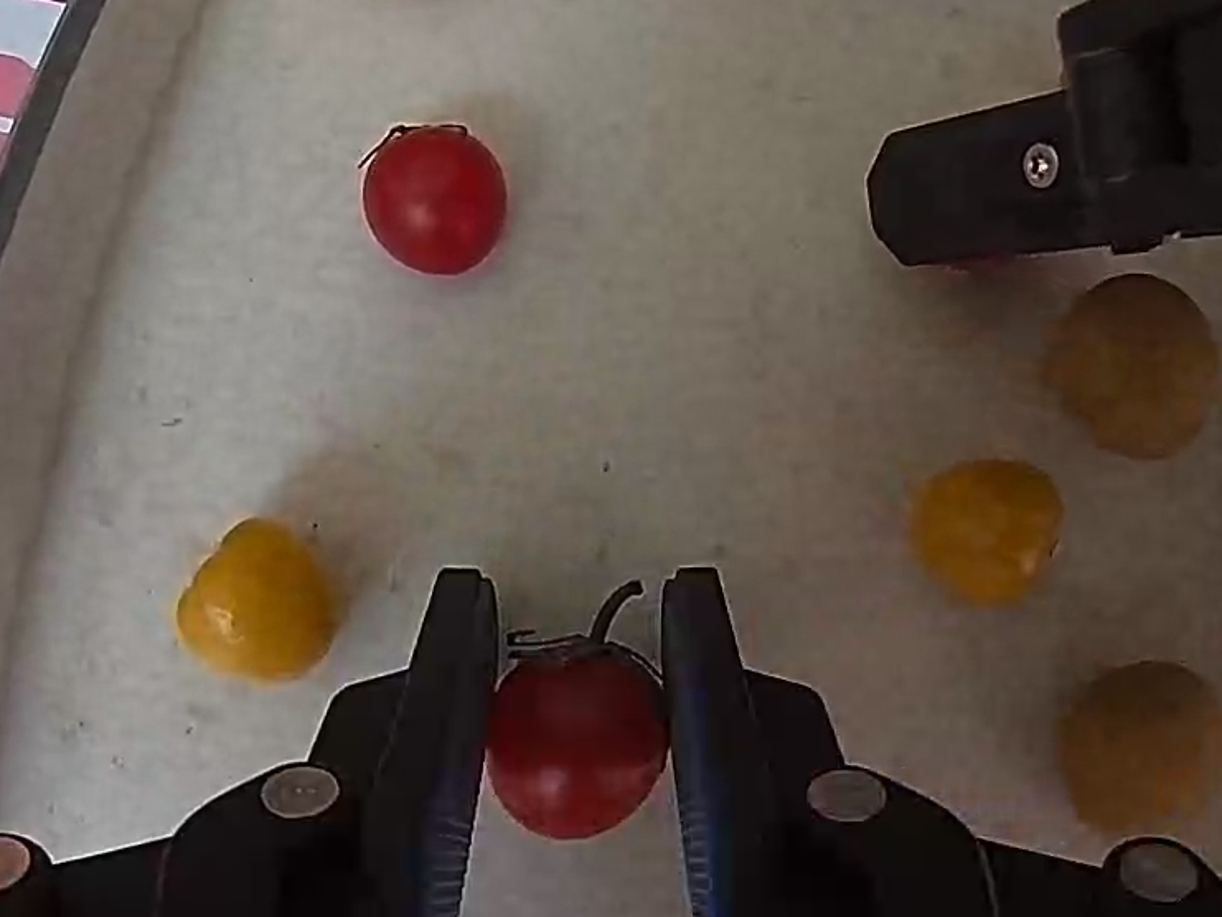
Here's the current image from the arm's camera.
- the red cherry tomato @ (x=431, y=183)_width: 1.9 cm.
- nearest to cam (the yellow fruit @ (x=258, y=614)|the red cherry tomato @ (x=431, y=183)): The yellow fruit.
